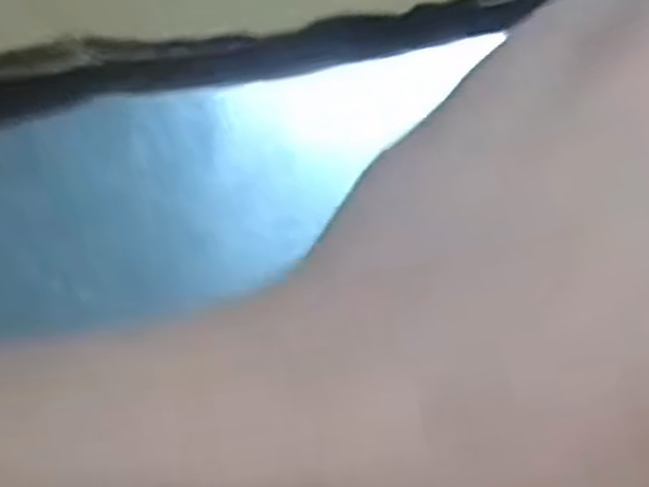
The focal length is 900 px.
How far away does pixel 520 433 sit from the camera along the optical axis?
98mm

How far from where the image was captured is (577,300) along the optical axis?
0.10 meters

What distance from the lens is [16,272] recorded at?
172 millimetres

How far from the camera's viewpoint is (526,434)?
0.322 feet

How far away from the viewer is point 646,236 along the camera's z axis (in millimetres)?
101

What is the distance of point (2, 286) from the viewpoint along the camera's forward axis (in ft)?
0.55

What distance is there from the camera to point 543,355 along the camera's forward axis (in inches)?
3.93

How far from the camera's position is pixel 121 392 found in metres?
0.16
